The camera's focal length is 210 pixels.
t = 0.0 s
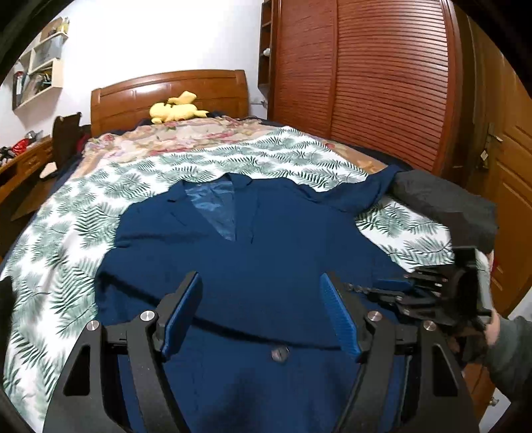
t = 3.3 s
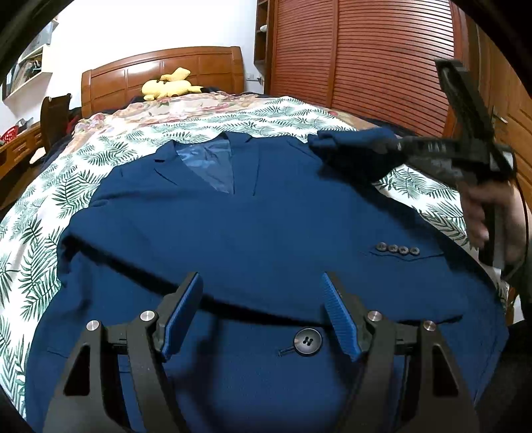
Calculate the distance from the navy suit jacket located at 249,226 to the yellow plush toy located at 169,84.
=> The distance is about 141.2 centimetres.
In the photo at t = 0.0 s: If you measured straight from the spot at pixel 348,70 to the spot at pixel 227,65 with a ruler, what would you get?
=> ~111.9 centimetres
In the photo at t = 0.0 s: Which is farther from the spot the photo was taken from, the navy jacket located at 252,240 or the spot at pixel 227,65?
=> The spot at pixel 227,65, by depth.
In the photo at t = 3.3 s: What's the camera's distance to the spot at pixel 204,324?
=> I'd estimate 12.9 centimetres.
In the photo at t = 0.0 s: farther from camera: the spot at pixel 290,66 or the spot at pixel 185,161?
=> Looks like the spot at pixel 290,66.
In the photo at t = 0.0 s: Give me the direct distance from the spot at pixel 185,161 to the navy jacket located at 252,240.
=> Roughly 48.4 centimetres.
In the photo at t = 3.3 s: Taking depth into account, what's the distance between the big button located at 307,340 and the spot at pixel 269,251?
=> approx 8.8 centimetres
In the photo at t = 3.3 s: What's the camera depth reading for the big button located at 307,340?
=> Roughly 11.8 centimetres.
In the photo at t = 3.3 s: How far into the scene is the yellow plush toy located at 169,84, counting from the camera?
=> 105.0 centimetres from the camera.
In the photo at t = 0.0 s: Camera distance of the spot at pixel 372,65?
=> Roughly 59.9 centimetres.
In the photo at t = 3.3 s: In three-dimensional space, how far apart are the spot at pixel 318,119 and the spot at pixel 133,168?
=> Approximately 58.3 centimetres.
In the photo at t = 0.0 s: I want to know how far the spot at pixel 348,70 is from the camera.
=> I'd estimate 72.1 centimetres.
